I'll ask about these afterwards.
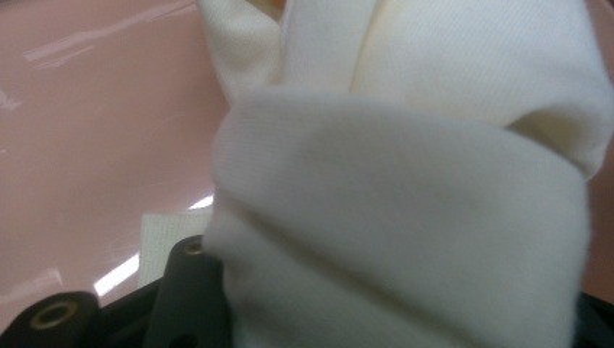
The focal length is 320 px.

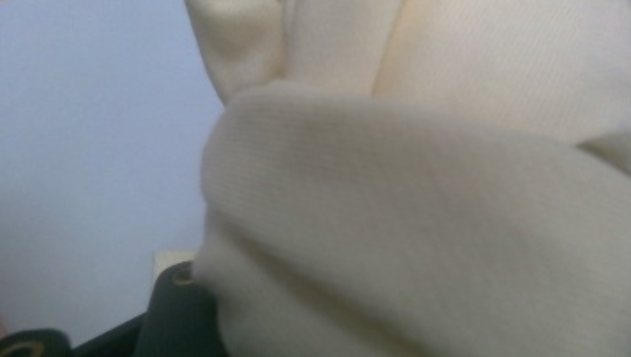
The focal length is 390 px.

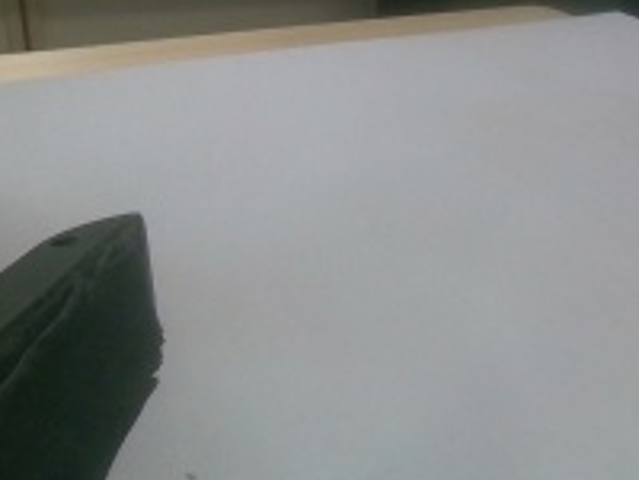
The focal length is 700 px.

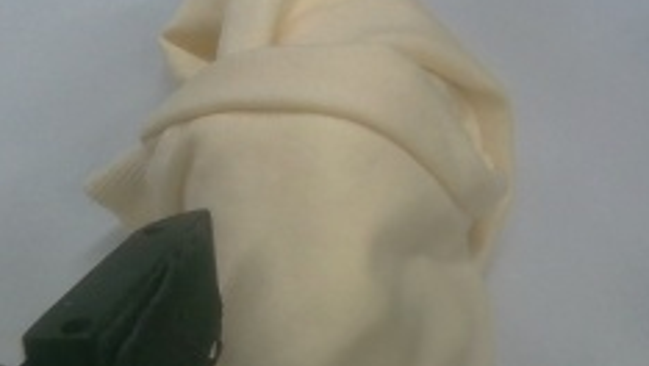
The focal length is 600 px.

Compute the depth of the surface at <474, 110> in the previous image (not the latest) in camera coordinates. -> The surface at <474, 110> in the previous image (not the latest) sits about 44.2 centimetres away.
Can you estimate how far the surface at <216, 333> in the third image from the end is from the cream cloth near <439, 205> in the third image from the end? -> My estimate is 4.4 centimetres.
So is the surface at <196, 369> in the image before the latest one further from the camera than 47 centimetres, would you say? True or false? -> false
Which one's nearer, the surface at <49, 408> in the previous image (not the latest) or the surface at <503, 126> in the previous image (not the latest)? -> Going with the surface at <49, 408> in the previous image (not the latest).
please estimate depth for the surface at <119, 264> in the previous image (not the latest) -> Roughly 8.6 centimetres.
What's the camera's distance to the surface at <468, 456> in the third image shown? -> Close to 21.2 centimetres.
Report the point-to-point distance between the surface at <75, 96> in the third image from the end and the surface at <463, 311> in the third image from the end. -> About 31.0 centimetres.
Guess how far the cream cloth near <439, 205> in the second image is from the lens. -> I'd estimate 5.3 centimetres.
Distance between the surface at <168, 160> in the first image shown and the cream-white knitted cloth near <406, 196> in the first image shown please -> About 10.0 centimetres.
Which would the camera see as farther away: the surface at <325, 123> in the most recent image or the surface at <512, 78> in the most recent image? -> That would be the surface at <512, 78> in the most recent image.
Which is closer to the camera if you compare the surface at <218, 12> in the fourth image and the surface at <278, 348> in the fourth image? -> The surface at <278, 348> in the fourth image.
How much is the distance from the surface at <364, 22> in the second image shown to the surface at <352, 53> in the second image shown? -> Roughly 0.6 centimetres.
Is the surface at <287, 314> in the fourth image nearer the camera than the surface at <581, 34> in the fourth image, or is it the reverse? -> The surface at <287, 314> in the fourth image is nearer the lens.
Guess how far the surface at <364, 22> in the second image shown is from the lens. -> 6.4 centimetres from the camera.
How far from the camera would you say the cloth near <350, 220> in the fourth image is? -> Close to 11.8 centimetres.
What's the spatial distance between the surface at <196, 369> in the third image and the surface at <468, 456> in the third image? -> Best guess: 9.2 centimetres.
